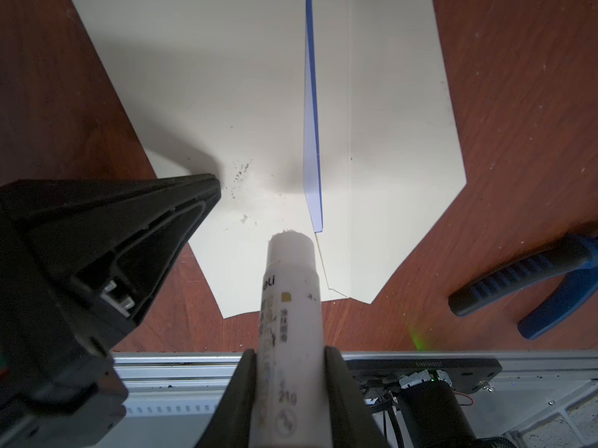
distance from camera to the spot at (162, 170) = 5 in
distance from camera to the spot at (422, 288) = 9 in
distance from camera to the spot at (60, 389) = 3 in
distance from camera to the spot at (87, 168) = 5 in
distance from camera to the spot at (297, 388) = 3 in
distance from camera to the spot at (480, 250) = 8 in
